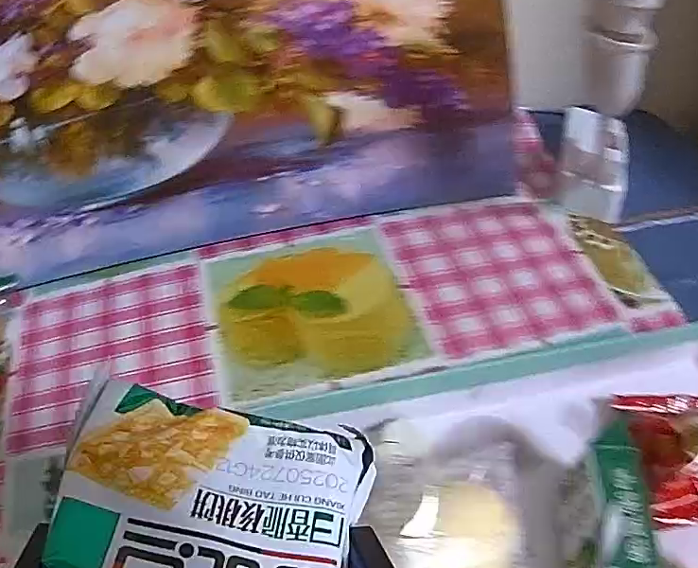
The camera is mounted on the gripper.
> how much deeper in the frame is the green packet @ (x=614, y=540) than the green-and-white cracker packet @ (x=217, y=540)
Around 10.0 cm, I think.
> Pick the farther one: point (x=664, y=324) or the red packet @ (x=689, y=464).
Point (x=664, y=324) is more distant.
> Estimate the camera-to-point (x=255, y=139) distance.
36.2 cm, roughly.
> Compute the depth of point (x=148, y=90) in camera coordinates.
Roughly 33.1 cm.
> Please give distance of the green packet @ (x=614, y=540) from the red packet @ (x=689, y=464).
About 5.7 cm apart.
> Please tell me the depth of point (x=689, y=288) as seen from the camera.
It's roughly 35.7 cm from the lens.
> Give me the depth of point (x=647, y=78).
Somewhere near 52.3 cm.
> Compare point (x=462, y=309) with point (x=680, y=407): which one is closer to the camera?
point (x=680, y=407)
